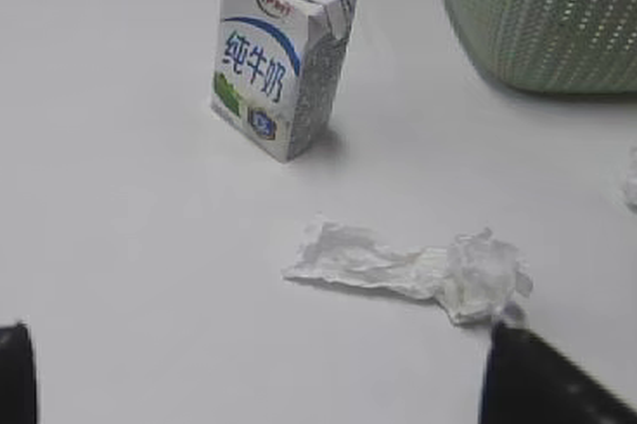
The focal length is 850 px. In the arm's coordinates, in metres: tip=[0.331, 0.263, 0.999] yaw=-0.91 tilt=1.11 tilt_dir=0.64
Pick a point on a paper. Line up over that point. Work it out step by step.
Paper: at (475, 277)
Where the gripper would land: below the image
Offset right in the image ≈ 0.110 m
Offset up in the image ≈ 0.163 m
Image right, in the arm's axes = (cos(yaw), sin(yaw)) = (cos(-0.91), sin(-0.91)) = (0.614, -0.790)
Image up, in the arm's axes = (-sin(yaw), cos(yaw)) = (0.790, 0.614)
Move = offset right × image right + offset up × image up = 0.110 × (0.614, -0.790) + 0.163 × (0.790, 0.614) = (0.196, 0.013) m
New position = tip + move = (0.331, 0.263) + (0.196, 0.013) = (0.527, 0.276) m
Distance to move = √(0.196² + 0.013²) = 0.196 m
Lined up to begin with (within 0.02 m)? 0.196 ≥ 0.02, so no
